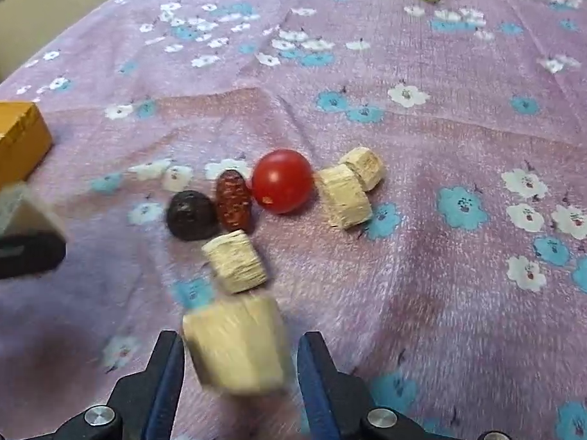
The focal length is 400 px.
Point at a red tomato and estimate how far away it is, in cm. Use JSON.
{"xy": [283, 178], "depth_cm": 17.2}
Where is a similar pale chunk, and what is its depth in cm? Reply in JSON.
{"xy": [233, 259], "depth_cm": 15.5}
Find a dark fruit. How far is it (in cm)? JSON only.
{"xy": [191, 219], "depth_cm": 18.5}
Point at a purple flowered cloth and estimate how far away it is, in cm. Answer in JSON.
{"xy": [529, 282], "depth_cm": 13.5}
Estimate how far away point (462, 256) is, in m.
0.15
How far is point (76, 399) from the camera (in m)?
0.15
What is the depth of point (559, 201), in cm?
15.3
